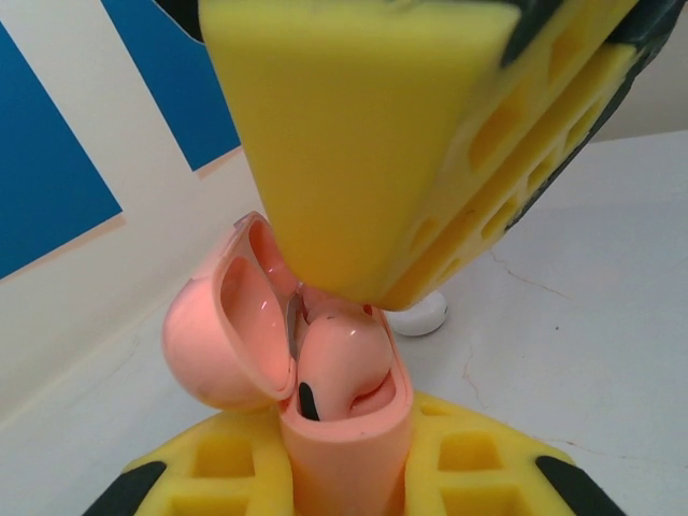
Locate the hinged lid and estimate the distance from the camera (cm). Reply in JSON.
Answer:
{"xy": [220, 333], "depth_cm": 5.4}

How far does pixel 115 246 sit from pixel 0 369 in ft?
0.603

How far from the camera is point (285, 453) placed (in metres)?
0.063

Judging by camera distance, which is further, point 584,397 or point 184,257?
point 184,257

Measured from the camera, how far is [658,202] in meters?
0.376

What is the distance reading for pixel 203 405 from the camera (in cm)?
35.5

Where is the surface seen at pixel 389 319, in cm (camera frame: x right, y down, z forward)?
(3.6, 5.0, 34.1)

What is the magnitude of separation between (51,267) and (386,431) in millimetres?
567

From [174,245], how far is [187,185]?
94 millimetres

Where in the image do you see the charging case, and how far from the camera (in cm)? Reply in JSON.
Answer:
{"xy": [346, 435], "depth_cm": 5.7}

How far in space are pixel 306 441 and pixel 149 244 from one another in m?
0.600

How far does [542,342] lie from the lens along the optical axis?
287 millimetres

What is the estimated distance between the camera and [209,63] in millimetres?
666

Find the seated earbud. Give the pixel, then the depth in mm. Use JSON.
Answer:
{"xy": [346, 360], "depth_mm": 66}

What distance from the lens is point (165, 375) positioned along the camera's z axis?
418 millimetres

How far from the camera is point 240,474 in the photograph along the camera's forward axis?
0.070 metres

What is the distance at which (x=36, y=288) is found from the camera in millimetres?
487

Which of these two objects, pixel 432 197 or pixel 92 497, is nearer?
pixel 432 197

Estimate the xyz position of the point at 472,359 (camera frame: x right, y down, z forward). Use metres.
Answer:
(0.090, 0.072, 0.296)

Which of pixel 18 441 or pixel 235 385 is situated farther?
pixel 18 441
